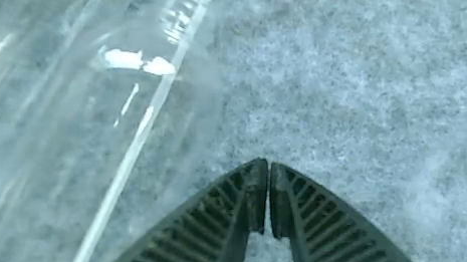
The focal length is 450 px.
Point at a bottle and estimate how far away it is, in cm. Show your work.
Position in the image: (133, 107)
Edge pixels: (33, 116), (156, 205)
Apparent size = √((156 - 33)² + (205 - 116)²) = 152 px
Physical size ≈ 4.6 cm
Depth = focal length · physical size / apparent size = 450 · 4.6 / 152 = 13.6 cm
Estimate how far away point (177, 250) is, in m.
0.09
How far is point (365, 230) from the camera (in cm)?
9.8
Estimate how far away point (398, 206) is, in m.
0.13
